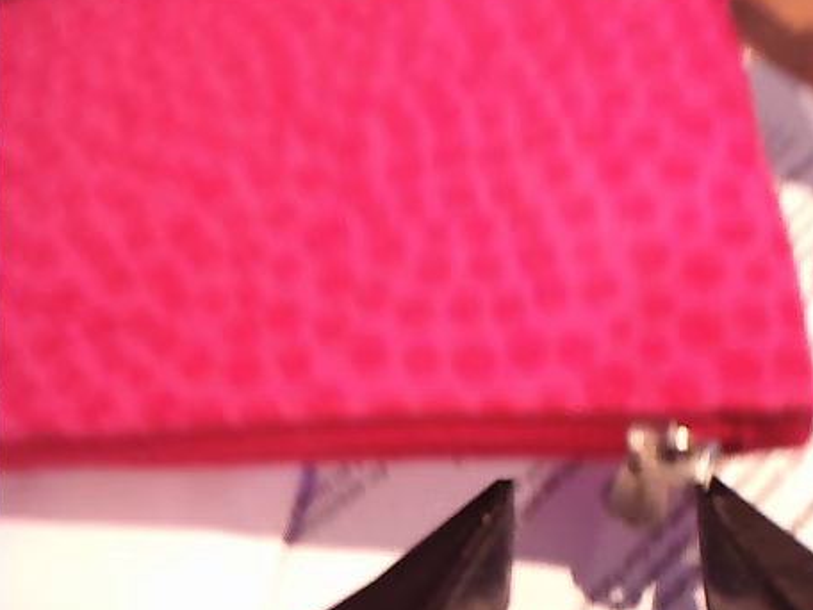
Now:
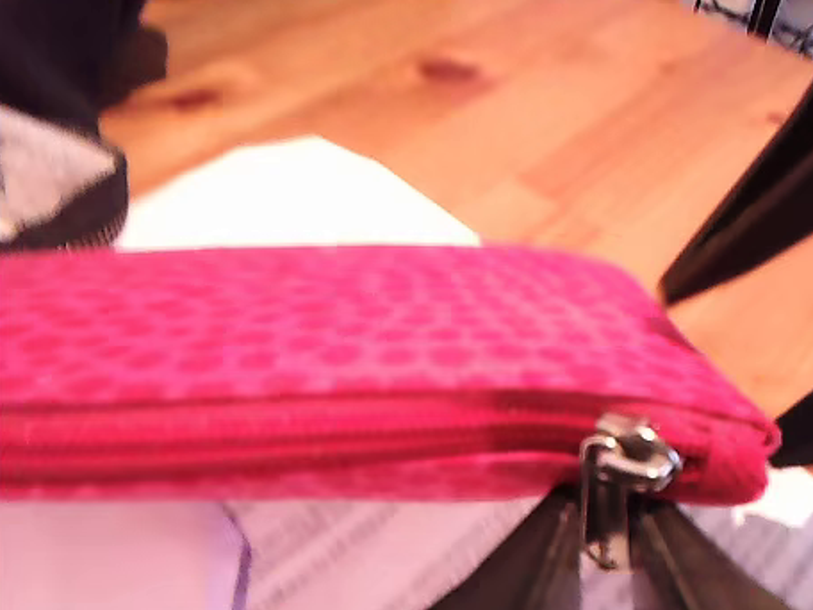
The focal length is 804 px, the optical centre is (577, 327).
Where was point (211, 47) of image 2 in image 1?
out of view
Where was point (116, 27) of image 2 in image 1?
out of view
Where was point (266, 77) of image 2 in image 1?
out of view
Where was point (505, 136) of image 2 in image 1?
out of view
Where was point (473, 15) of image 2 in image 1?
out of view
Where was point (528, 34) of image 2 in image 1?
out of view
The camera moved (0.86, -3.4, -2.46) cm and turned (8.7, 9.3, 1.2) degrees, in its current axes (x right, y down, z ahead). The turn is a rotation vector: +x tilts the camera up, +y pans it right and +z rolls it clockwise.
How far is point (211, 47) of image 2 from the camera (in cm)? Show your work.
Match in image 1: out of view, so can't triangulate
Estimated depth ≈ 35.4 cm
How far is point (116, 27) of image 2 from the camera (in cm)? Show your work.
Match in image 1: out of view, so can't triangulate
Estimated depth ≈ 29.7 cm
